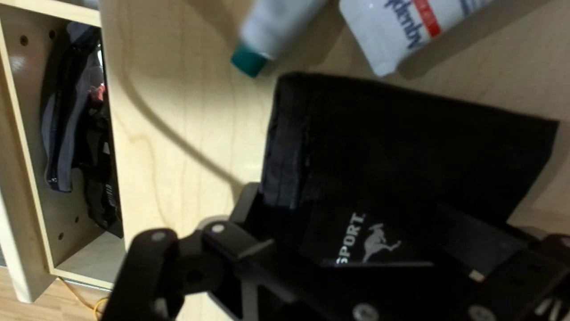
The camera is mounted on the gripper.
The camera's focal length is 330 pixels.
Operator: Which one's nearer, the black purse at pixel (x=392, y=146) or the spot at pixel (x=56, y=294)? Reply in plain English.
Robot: Between the black purse at pixel (x=392, y=146) and the spot at pixel (x=56, y=294), the one closer to the camera is the black purse at pixel (x=392, y=146).
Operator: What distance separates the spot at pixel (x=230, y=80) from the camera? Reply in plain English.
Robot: The spot at pixel (x=230, y=80) appears at a camera distance of 0.132 metres.
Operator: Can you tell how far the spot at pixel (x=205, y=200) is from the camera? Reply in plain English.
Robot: The spot at pixel (x=205, y=200) has a depth from the camera of 0.163 metres.
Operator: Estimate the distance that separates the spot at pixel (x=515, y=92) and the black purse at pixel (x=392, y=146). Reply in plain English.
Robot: The straight-line distance between the spot at pixel (x=515, y=92) and the black purse at pixel (x=392, y=146) is 0.048 metres.
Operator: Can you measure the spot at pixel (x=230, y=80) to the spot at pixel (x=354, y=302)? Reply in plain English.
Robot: The real-world distance between the spot at pixel (x=230, y=80) and the spot at pixel (x=354, y=302) is approximately 0.095 metres.
